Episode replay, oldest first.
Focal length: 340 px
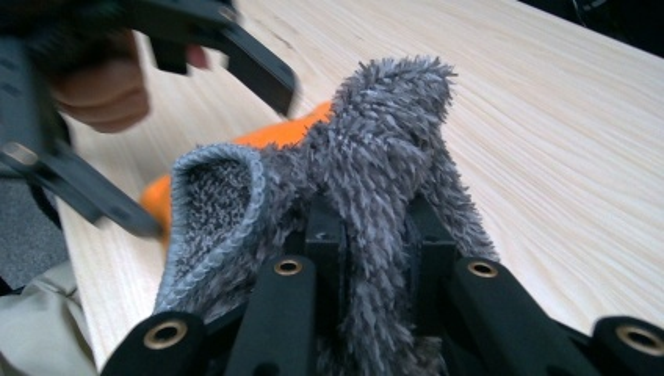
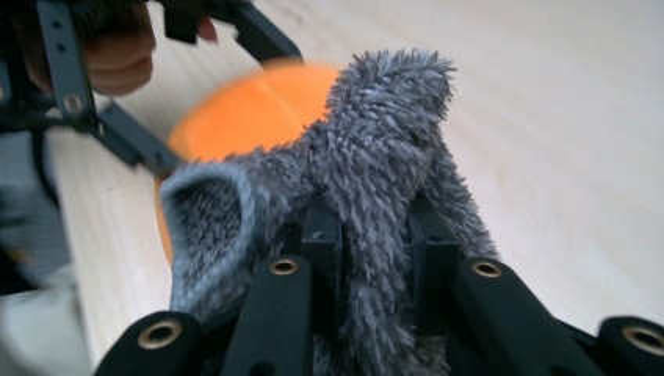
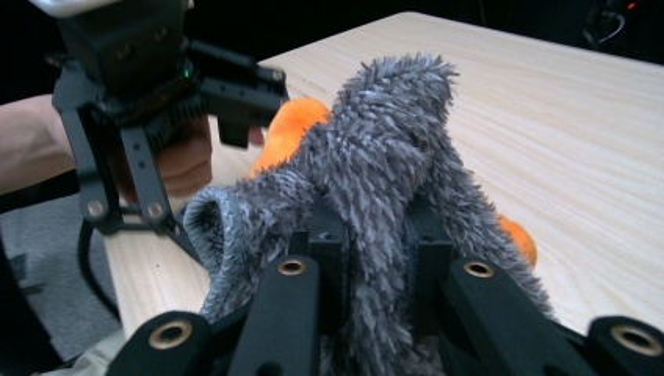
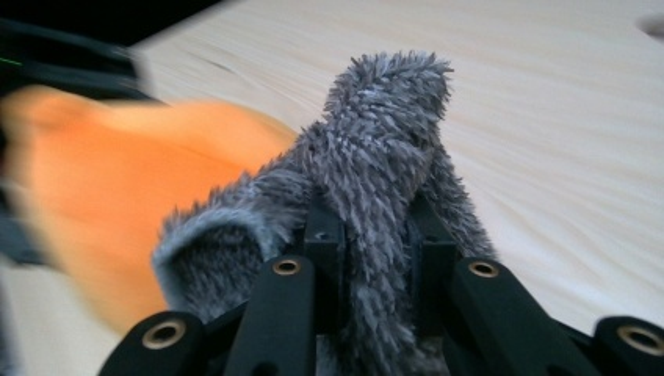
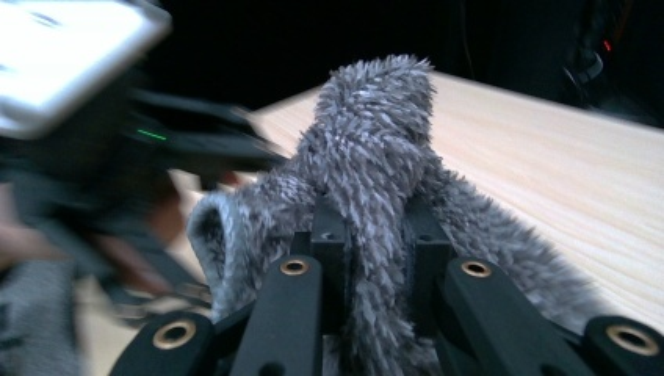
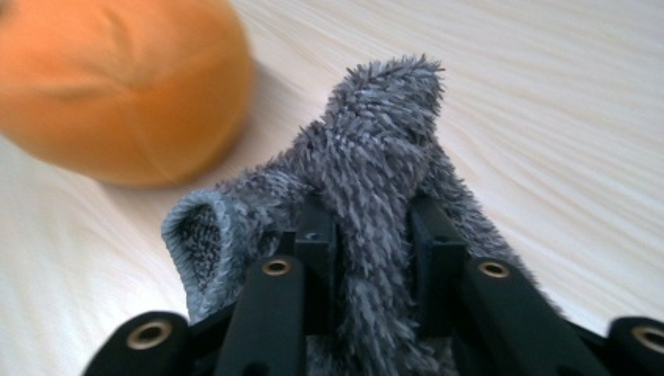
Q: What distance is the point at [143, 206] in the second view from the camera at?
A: 8.9 inches.
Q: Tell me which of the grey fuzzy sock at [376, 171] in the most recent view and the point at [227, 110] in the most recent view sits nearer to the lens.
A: The grey fuzzy sock at [376, 171] in the most recent view.
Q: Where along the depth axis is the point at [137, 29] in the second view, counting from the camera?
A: 6.8 inches.
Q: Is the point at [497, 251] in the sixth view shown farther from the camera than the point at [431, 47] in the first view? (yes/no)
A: No.
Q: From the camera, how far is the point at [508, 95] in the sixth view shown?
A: 8.8 inches.
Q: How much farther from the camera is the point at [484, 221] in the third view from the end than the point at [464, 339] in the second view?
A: 5.5 inches.
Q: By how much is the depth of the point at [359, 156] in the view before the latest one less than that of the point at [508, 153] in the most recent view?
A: 4.5 inches.
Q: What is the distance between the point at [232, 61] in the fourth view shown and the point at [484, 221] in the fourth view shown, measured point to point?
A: 13.4 inches.
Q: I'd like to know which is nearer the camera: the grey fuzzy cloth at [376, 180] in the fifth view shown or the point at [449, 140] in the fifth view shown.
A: The grey fuzzy cloth at [376, 180] in the fifth view shown.
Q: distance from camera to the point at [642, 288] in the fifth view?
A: 9.5 inches.
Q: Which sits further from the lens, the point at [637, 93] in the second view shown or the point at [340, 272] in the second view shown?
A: The point at [637, 93] in the second view shown.
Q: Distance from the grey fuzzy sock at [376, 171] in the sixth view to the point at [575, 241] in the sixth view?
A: 5.3 inches.
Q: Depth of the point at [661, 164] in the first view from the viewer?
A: 11.1 inches.
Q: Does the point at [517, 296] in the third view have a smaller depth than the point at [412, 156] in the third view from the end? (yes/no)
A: Yes.
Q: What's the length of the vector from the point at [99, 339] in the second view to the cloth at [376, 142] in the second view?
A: 7.2 inches.
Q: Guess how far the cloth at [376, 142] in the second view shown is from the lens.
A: 3.1 inches.
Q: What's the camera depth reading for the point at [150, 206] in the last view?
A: 7.5 inches.
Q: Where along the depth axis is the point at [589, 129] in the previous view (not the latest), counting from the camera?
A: 15.9 inches.
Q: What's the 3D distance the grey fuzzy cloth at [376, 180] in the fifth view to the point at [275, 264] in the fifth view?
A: 1.2 inches.
